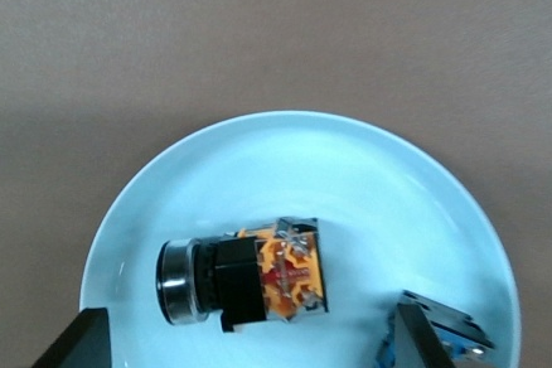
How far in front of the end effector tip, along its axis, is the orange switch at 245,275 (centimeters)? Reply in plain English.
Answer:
For the fingertips to be even with the orange switch at 245,275, the arm must advance 2.6 centimeters.
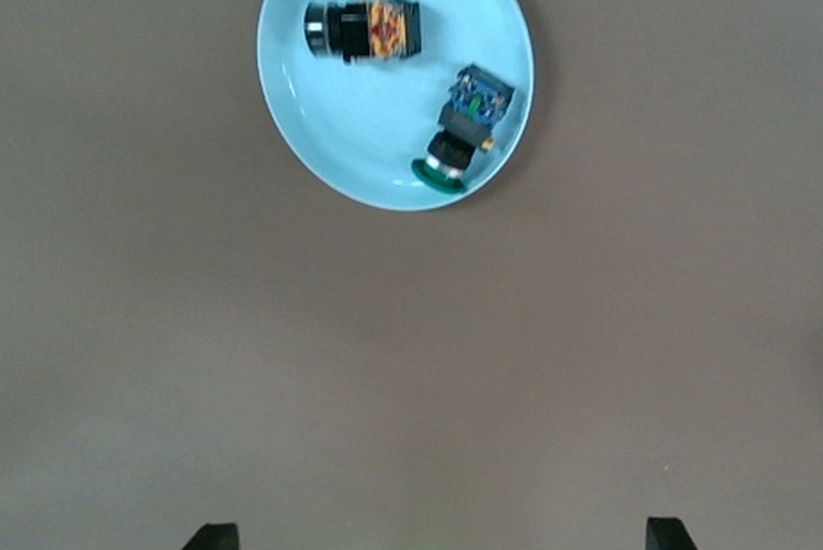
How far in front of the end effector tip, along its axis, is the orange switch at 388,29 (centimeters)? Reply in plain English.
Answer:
For the fingertips to be even with the orange switch at 388,29, the arm must advance 26.6 centimeters.
